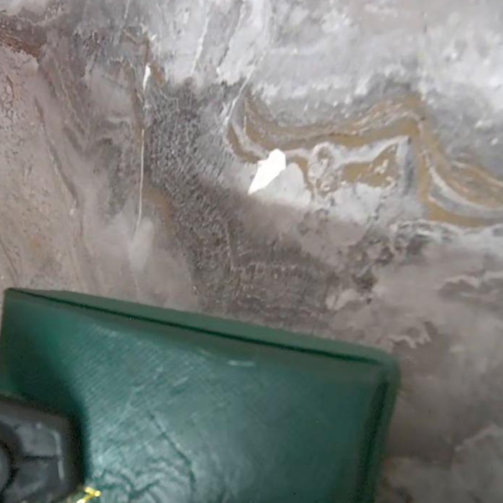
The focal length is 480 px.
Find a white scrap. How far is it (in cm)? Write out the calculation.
Position in the image: (266, 175)
Edge pixels: (248, 189), (284, 152)
Size in pixels = √((284 − 248)² + (189 − 152)²) = 52 px
True size ≈ 1.3 cm
Distance from the camera = focal length × true size / size in pixels = 480 × 1.3 / 52 = 12.0 cm
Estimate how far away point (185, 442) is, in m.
0.091
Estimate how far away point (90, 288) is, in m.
0.174
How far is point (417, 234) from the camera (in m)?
0.102
